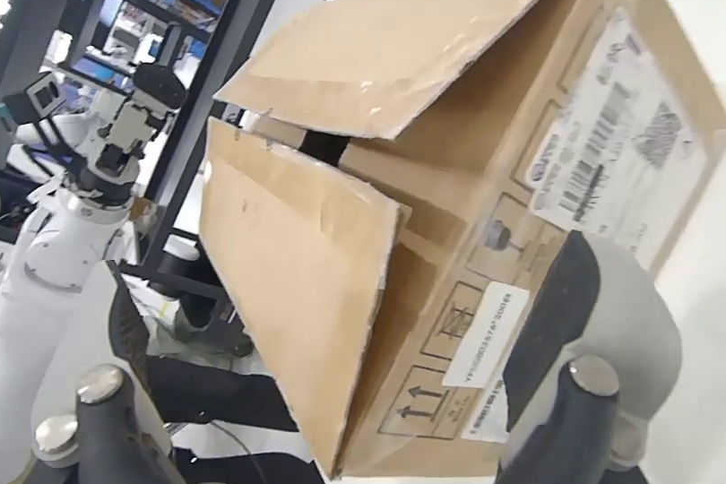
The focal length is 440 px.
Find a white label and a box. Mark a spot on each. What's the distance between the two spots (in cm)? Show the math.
White label: at (485, 343), depth ≈ 20.4 cm
Box: at (516, 97), depth ≈ 16.2 cm
Offset across the image ≈ 10.4 cm
Depth offset = 20.4 - 16.2 = 4.2 cm
Straight-line distance = √(offset across the image² + depth offset²) = √(10.4² + 4.2²) = 11.2 cm
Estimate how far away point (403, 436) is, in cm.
20.0
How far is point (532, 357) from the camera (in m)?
0.09
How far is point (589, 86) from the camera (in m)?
0.17
